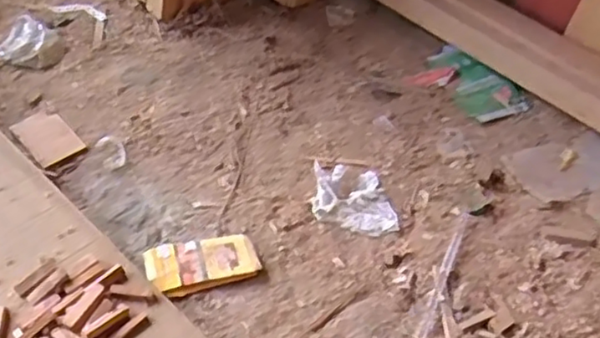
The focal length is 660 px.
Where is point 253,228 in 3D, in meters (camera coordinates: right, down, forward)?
(-0.056, 0.072, 0.797)

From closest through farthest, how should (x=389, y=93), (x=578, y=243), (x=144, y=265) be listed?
(x=144, y=265) < (x=578, y=243) < (x=389, y=93)

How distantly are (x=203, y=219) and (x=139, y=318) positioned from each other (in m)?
0.16

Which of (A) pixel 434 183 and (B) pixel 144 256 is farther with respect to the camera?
(A) pixel 434 183

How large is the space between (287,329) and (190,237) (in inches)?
6.30

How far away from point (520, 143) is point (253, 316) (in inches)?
18.03

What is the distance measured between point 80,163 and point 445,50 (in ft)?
1.86

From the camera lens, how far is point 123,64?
964 mm

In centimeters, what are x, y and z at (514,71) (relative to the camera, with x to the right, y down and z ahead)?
(31.6, -14.3, 96.8)

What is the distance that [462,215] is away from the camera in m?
0.83

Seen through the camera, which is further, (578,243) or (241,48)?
(241,48)

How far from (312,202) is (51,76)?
43.4 centimetres

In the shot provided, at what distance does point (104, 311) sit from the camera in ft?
2.16

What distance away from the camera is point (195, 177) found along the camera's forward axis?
0.85 m

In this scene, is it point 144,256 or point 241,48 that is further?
point 241,48

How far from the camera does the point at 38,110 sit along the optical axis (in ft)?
2.99

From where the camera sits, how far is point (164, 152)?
865 millimetres

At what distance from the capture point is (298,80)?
97.3 centimetres

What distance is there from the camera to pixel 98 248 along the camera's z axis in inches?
28.16

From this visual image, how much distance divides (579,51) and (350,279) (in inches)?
19.23

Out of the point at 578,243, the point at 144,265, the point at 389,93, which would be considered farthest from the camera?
the point at 389,93

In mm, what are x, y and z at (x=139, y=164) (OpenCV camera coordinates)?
(-206, -6, 850)

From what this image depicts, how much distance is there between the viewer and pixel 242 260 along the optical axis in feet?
2.47
